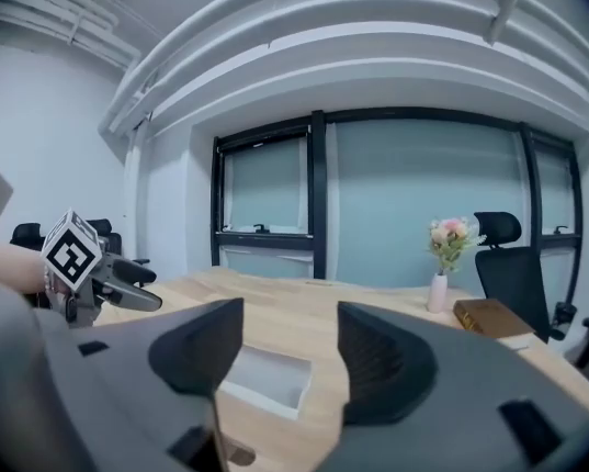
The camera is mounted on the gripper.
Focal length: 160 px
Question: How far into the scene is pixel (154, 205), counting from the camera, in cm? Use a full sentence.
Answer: In this image, the depth of pixel (154, 205) is roughly 122.2 centimeters.

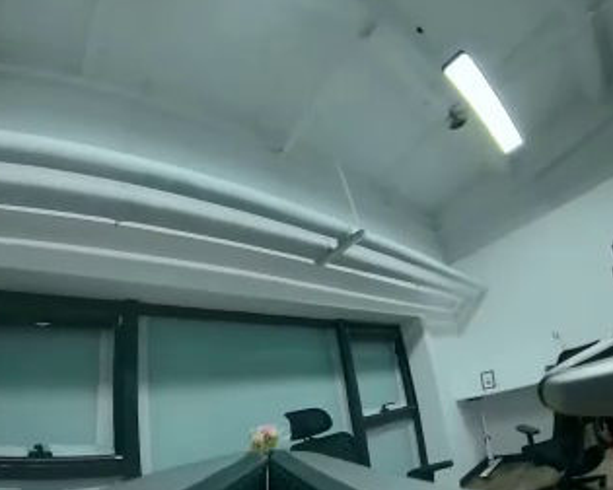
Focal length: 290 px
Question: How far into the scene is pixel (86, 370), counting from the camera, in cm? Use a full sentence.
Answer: In this image, the depth of pixel (86, 370) is roughly 115.6 centimeters.

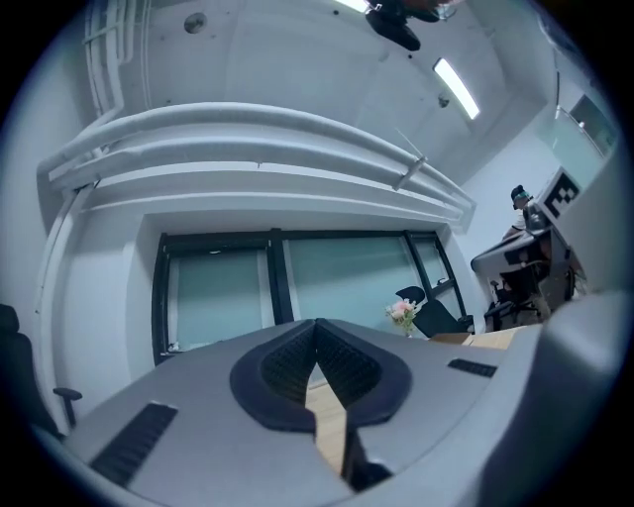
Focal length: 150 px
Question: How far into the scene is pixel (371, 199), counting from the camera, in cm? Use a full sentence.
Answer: In this image, the depth of pixel (371, 199) is roughly 139.3 centimeters.

